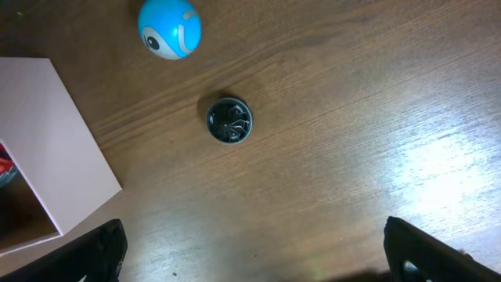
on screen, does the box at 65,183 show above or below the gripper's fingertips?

The box at 65,183 appears above the gripper's fingertips in the image.

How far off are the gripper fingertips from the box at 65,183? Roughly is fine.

The fingertips are 25 centimeters from the box at 65,183.

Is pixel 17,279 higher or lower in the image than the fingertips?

In the image, pixel 17,279 appears lower than the fingertips.

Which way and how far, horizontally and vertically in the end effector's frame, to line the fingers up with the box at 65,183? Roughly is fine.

To line the gripper up with the box at 65,183 in its own frame, it should move 19 centimeters to the left and 8 centimeters down.

